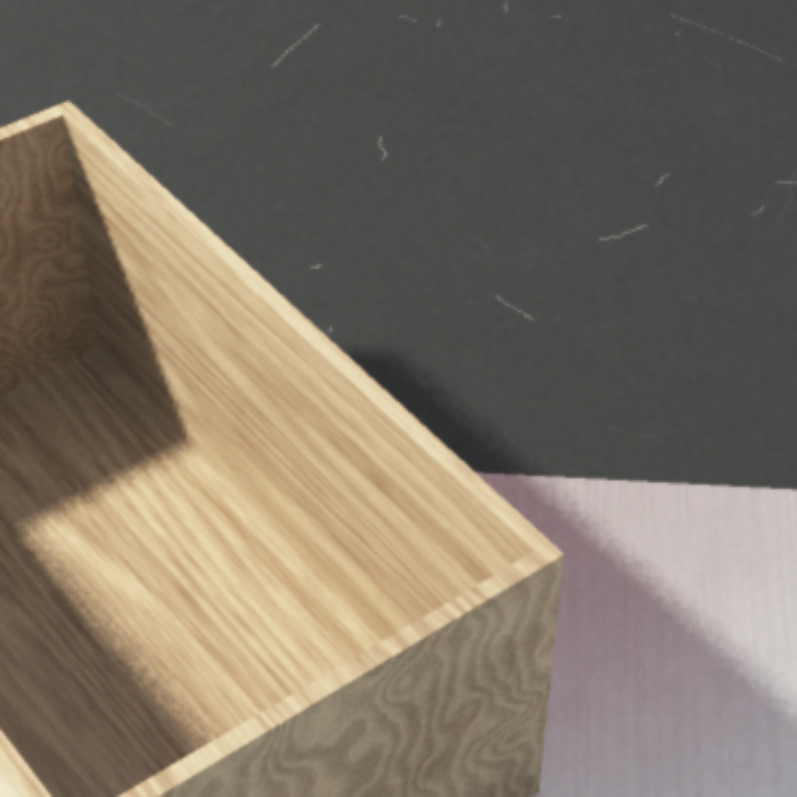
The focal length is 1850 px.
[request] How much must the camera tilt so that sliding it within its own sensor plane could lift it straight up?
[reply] 44 degrees
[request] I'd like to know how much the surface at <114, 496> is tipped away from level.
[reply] 0 degrees
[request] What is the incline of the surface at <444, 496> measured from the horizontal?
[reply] 90 degrees
